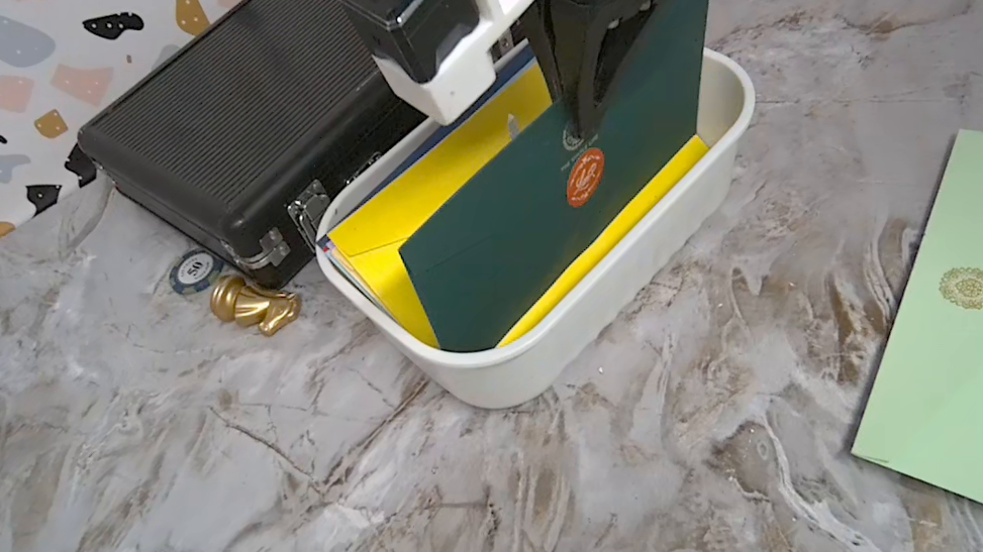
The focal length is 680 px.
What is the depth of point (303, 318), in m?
0.433
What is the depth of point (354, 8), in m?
0.207
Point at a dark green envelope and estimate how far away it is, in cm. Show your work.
Location: (507, 234)
Edges: (428, 317), (705, 22)
Size in the image = sqrt((705 - 428)**2 + (317 - 22)**2) = 405 px
Real size ~ 19.8 cm
Depth = focal length * real size / size in the image = 680 * 19.8 / 405 = 33.2 cm
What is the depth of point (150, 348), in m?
0.445
